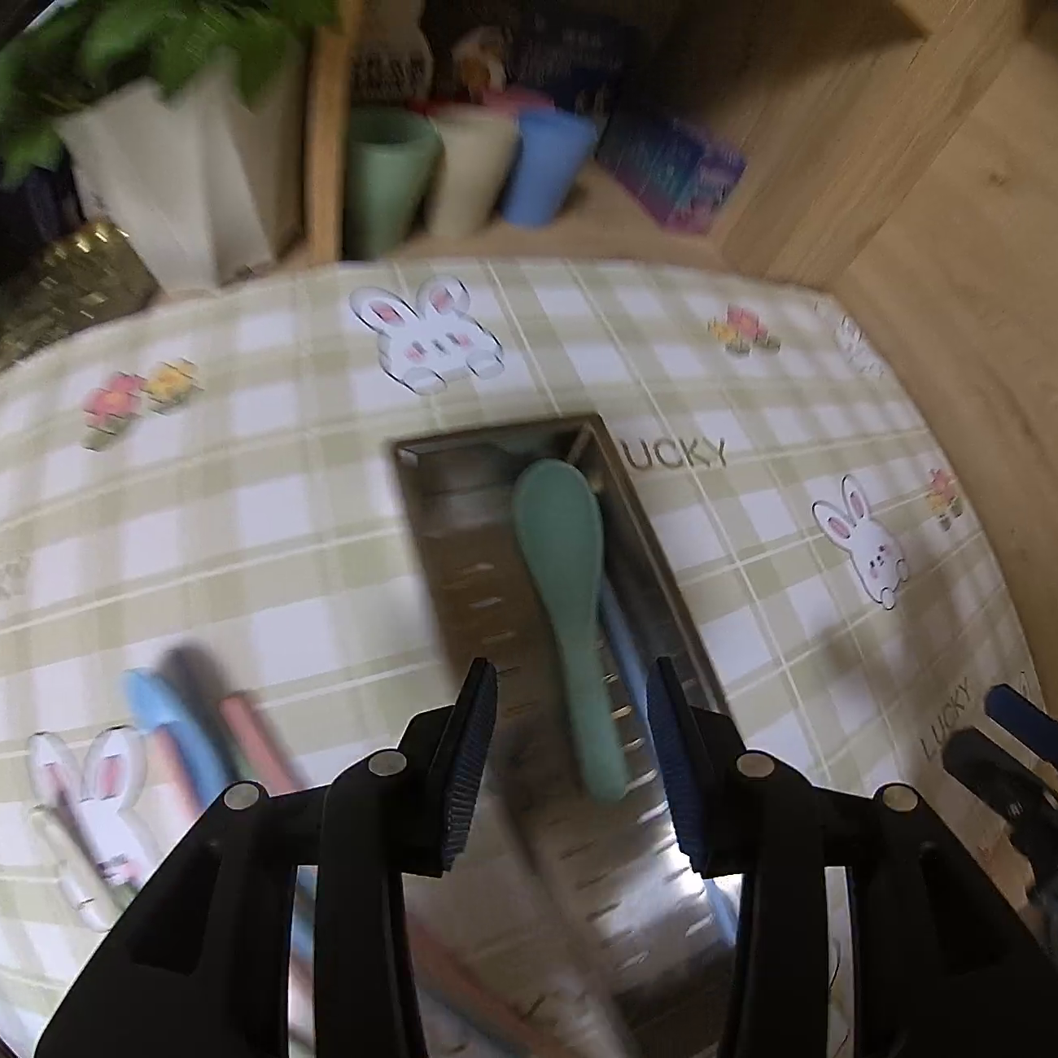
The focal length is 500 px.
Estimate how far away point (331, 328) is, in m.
0.251
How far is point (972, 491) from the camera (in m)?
0.402
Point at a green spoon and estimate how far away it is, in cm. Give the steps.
Location: (556, 509)
Opposite edges: (542, 459), (625, 791)
Apparent size = √((625 − 542)² + (791 − 459)²) = 342 px
Real size ≈ 14.9 cm
Depth = focal length × real size ÷ apparent size = 500 × 14.9 ÷ 342 = 21.8 cm
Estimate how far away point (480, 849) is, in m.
0.168
